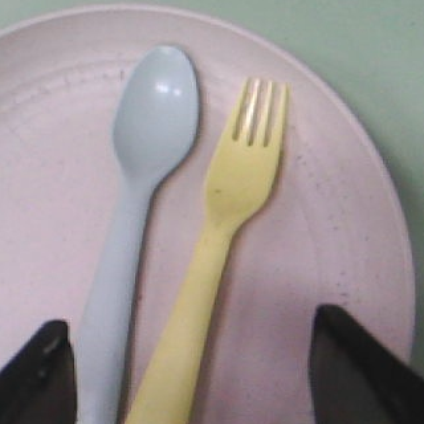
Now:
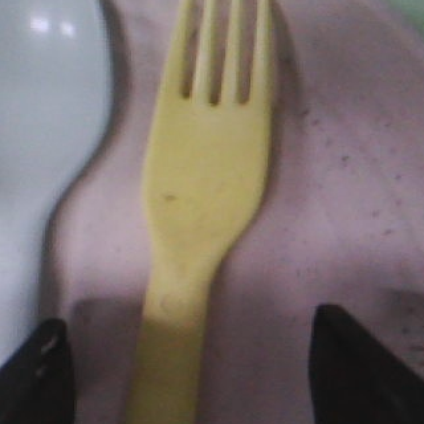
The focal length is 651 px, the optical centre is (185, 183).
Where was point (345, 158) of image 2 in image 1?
[318, 184]
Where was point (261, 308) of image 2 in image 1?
[259, 259]
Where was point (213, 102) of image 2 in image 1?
[249, 144]
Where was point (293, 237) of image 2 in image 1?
[283, 224]
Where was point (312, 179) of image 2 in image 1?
[298, 194]
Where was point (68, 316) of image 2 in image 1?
[153, 245]
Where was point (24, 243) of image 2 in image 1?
[137, 201]
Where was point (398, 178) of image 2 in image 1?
[345, 199]
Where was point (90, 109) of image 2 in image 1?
[183, 139]
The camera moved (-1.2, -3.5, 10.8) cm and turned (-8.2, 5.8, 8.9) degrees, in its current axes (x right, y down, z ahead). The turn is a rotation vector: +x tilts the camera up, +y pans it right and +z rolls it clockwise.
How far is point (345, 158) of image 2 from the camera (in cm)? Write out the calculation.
In image 1: (318, 184)
Lens distortion: small
Corrected for the turn = (318, 184) rotated by (8.2, -5.8, -8.9) degrees = (243, 76)
Shift in x = 243 - 345 = -102 px
Pixels from centre = 243 - 185 = 58 px
Depth = (focal length * move right - pixels from centre * move ahead) / shift = (651 * (-1.2) - 58 * 10.8) / (-102) = (-781.2 - 626.4) / (-102) = -1407.6 / (-102) = 13.8 cm
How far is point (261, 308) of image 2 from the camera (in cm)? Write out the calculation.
In image 1: (259, 259)
Lens distortion: small
Corrected for the turn = (259, 259) rotated by (8.2, -5.8, -8.9) degrees = (196, 158)
Shift in y = 158 - 308 = -150 px
Pixels from centre = 158 - 183 = -25 px
Depth = (focal length * move down - pixels from centre * move ahead) / shift = (651 * (-3.5) - (-25) * 10.8) / (-150) = (-2278.5 - (-270)) / (-150) = -2008.5 / (-150) = 13.4 cm
